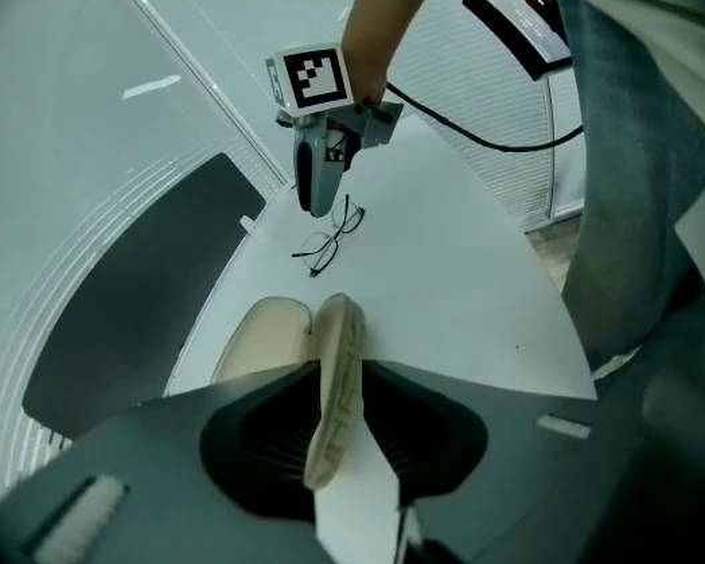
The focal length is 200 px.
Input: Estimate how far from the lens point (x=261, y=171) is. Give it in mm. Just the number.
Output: 756
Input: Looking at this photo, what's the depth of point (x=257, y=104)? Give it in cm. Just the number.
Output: 59
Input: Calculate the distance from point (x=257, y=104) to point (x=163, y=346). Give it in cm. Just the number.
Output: 91
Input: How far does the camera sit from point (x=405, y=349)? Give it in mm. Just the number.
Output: 174
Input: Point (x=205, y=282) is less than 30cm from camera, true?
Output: Nope.
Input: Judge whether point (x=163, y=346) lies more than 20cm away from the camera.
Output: Yep.
